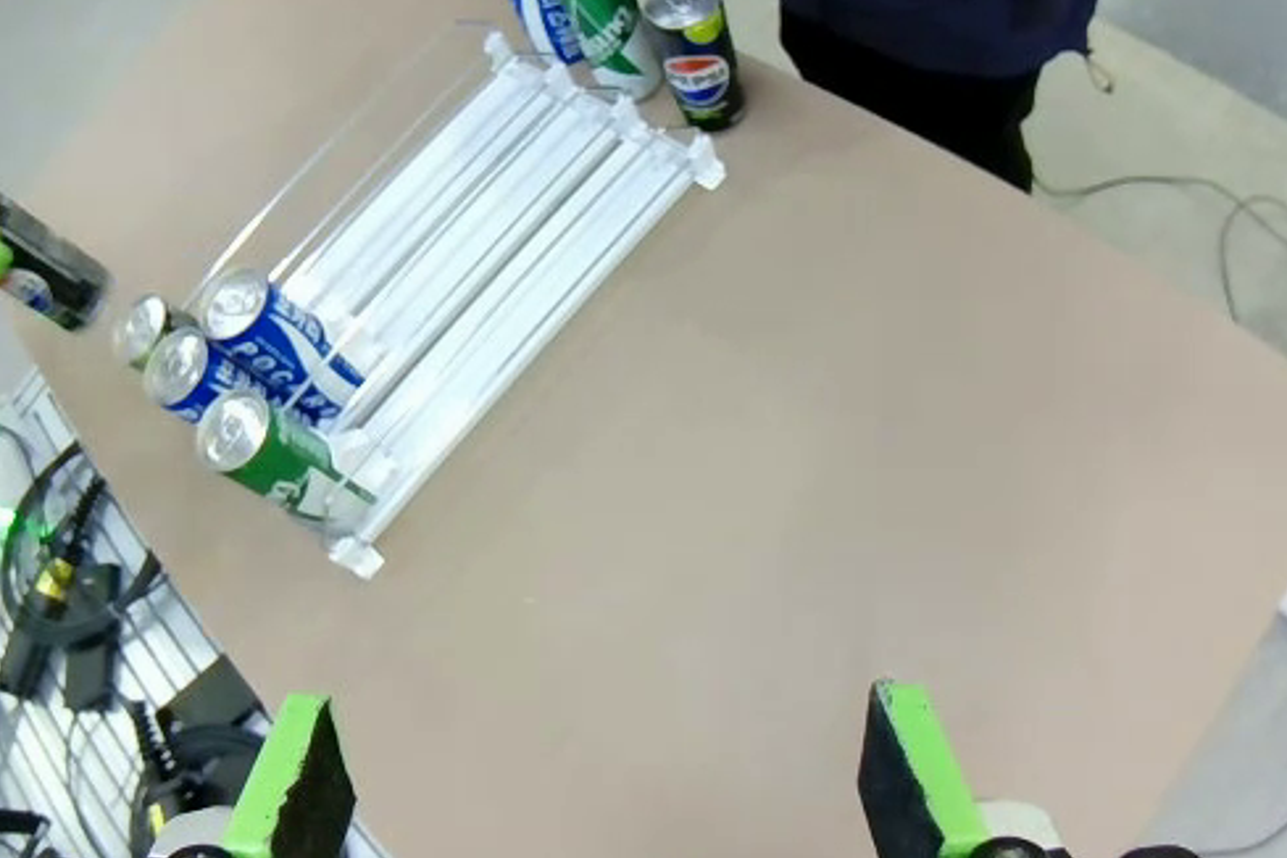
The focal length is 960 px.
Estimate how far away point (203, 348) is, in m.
0.555
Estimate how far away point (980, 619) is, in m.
0.509
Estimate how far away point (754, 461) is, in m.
0.584
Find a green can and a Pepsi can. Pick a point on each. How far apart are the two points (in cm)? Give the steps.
Green can: at (251, 443), depth ≈ 51.7 cm
Pepsi can: at (685, 9), depth ≈ 59.0 cm
Offset across the image ≈ 37.8 cm
Depth offset = 59.0 - 51.7 = 7.3 cm
Total distance = sqrt(offset across the image^2 + depth offset^2) = sqrt(37.8^2 + 7.3^2) = 38.5 cm
